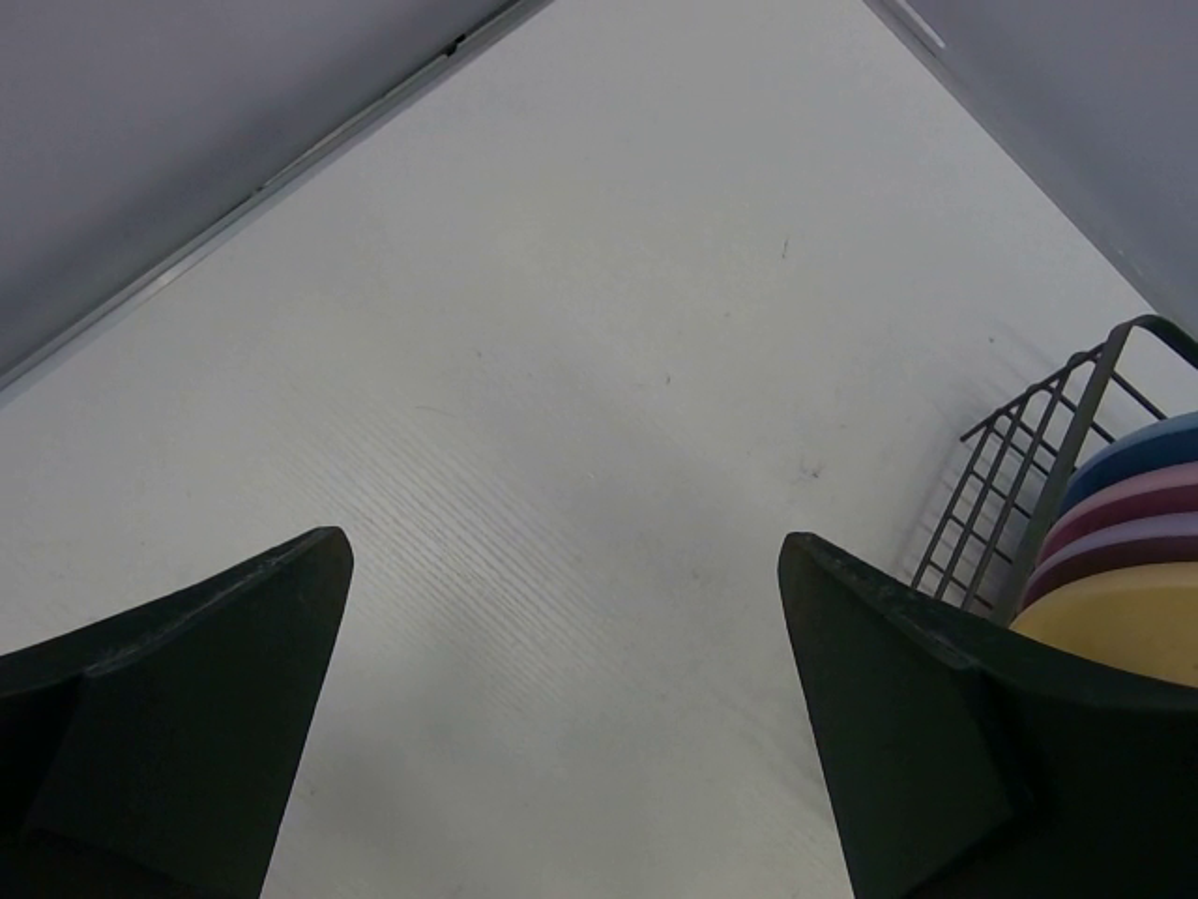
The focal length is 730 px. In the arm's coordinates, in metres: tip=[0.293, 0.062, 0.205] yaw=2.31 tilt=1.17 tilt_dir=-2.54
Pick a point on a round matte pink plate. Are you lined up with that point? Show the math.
Round matte pink plate: at (1167, 491)
Going straight down, the gripper lands at: (448, 604)
Gap right in the picture ~ 0.261 m
Gap up in the picture ~ 0.040 m
Picture right, in the arm's axes = (cos(yaw), sin(yaw)) = (cos(2.31), sin(2.31)) = (-0.674, 0.739)
Picture up, in the arm's axes = (-sin(yaw), cos(yaw)) = (-0.739, -0.674)
Move = gap right * picture right + gap up * picture up = 0.261 * (-0.674, 0.739) + 0.040 * (-0.739, -0.674) = (-0.205, 0.166) m
Goal = tip + move = (0.293, 0.062) + (-0.205, 0.166) = (0.088, 0.228) m
Distance to move = sqrt((-0.205)**2 + 0.166**2) = 0.264 m
Lined up (within 0.02 m)? 0.264 >= 0.02, so no
